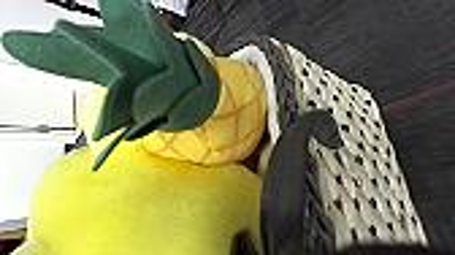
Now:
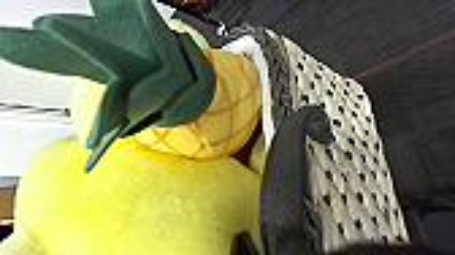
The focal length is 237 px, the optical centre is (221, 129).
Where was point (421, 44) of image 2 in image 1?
[439, 85]
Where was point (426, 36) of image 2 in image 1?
[446, 75]
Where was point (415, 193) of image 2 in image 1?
out of view
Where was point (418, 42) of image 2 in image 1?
[435, 81]
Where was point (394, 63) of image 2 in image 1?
[402, 107]
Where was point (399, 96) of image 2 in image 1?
[410, 150]
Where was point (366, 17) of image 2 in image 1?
[365, 44]
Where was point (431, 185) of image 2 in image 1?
out of view
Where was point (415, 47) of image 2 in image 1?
[431, 88]
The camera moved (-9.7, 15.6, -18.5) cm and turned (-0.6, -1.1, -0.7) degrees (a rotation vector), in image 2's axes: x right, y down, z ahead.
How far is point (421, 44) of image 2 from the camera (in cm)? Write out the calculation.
Same point in image 1: (439, 85)
Lens distortion: small
Without the rotation = (439, 85) rotated by (0.6, 1.1, 0.7) degrees = (449, 84)
Shift in y = 84 - 44 = 40 px
Pixels from centre = 84 - 129 = -45 px
Depth = (focal length * move down - pixels from centre * move ahead) / shift = (237 * 15.6 - (-45) * (-18.5)) / 40 = (3697.2 - 832.5) / 40 = 2864.7 / 40 = 71.6 cm
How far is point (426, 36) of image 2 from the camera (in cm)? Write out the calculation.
Same point in image 1: (446, 75)
Lens distortion: small
Without the rotation = (446, 75) rotated by (0.6, 1.1, 0.7) degrees = (456, 74)
Shift in y = 74 - 36 = 38 px
Pixels from centre = 74 - 129 = -55 px
Depth = (focal length * move down - pixels from centre * move ahead) / shift = (237 * 15.6 - (-55) * (-18.5)) / 38 = (3697.2 - 1017.5) / 38 = 2679.7 / 38 = 70.5 cm
